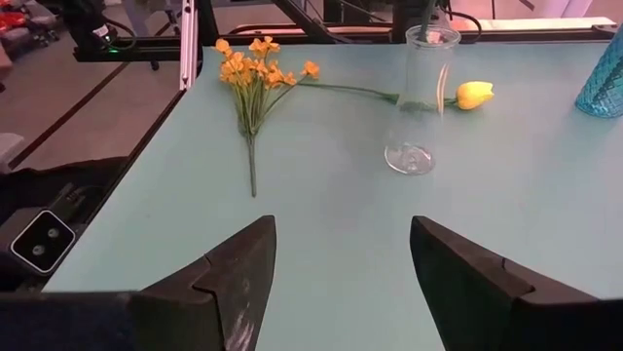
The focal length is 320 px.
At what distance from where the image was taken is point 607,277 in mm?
256

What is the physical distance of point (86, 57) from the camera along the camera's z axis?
62.7cm

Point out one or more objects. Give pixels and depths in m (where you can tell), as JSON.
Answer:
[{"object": "clear vase", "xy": [419, 97]}, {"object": "yellow bud stem", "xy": [475, 95], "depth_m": 0.410}]

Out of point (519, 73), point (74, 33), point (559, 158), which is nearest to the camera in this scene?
point (559, 158)

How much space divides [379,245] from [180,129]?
0.316 meters

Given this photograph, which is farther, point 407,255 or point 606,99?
point 606,99

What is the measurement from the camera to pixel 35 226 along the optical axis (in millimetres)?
268

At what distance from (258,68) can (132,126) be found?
1913 mm

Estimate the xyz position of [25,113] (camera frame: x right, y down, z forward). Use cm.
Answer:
(-210.9, -46.0, 225.5)

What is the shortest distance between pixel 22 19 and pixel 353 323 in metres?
4.324

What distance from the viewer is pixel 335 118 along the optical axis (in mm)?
435

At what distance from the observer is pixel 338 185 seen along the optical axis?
348mm

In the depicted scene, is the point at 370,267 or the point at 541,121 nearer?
the point at 370,267

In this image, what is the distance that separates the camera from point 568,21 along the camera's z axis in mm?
587

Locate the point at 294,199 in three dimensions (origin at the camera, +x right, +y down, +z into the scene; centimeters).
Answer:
(-2.4, 2.4, 33.8)

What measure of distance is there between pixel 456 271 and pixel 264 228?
0.174 ft

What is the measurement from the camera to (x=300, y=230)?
309mm

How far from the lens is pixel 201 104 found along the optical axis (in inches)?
18.83
